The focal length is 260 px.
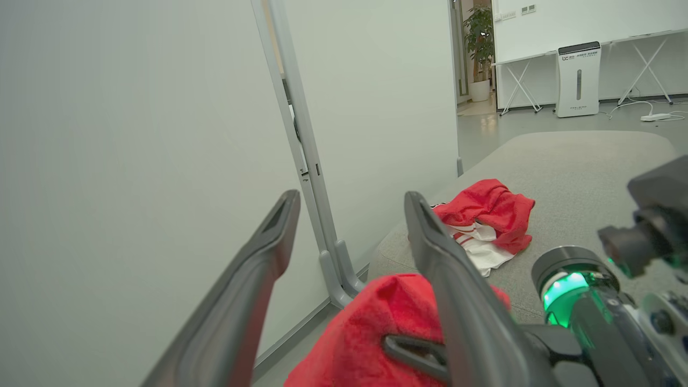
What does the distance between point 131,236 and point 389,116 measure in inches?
31.56

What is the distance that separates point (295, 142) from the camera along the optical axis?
0.688 metres

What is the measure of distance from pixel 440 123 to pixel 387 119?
0.389m

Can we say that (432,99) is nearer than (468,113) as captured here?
Yes

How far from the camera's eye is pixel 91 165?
41.0 centimetres

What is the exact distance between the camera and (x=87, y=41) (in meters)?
0.387

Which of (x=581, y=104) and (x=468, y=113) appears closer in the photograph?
(x=581, y=104)

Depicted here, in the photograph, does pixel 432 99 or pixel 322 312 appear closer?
pixel 322 312

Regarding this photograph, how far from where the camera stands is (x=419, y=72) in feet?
3.412

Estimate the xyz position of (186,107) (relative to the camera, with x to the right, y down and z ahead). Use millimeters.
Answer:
(-304, -152, 501)

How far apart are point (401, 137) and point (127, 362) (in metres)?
0.965

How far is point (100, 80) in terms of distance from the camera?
406mm

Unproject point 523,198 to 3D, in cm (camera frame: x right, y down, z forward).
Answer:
(28.9, 1.9, 41.9)

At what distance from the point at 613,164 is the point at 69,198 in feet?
3.632

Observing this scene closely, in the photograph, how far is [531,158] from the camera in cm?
77.6

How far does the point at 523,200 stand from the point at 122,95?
26.86 inches

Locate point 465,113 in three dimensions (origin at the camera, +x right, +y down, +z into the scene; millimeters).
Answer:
(1836, -1105, 3952)

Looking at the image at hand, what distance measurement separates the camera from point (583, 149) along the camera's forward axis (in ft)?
2.400

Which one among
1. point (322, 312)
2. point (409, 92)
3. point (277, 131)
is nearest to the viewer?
point (277, 131)

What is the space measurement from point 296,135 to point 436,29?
84.7 centimetres

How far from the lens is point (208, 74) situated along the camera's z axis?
0.522 m

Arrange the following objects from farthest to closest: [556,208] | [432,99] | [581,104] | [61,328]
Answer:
[581,104] → [432,99] → [556,208] → [61,328]

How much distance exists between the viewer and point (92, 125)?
0.405 metres
